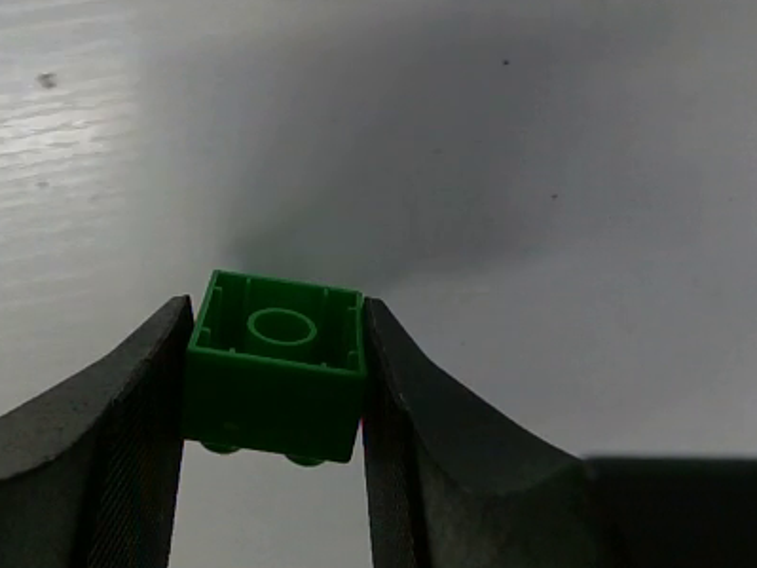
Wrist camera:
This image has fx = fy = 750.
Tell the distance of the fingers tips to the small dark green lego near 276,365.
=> 3.3 cm in a straight line.
